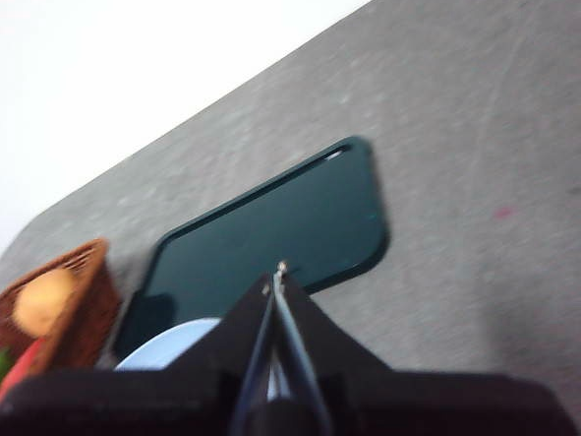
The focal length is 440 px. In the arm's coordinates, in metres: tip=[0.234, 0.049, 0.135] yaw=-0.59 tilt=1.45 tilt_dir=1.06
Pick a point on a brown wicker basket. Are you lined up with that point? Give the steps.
Brown wicker basket: at (75, 340)
Spot straight below the gripper: below the picture
Error right in the picture ≈ -0.253 m
Error up in the picture ≈ 0.176 m
Picture right, in the arm's axes = (cos(yaw), sin(yaw)) = (cos(-0.59), sin(-0.59)) = (0.831, -0.556)
Picture up, in the arm's axes = (-sin(yaw), cos(yaw)) = (0.556, 0.831)
Move = error right × picture right + error up × picture up = -0.253 × (0.831, -0.556) + 0.176 × (0.556, 0.831) = (-0.112, 0.287) m
New position = tip + move = (0.234, 0.049) + (-0.112, 0.287) = (0.122, 0.336) m
Distance to move = √((-0.112)² + 0.287²) = 0.308 m
Lined up (within 0.02 m)? 0.308 ≥ 0.02, so no
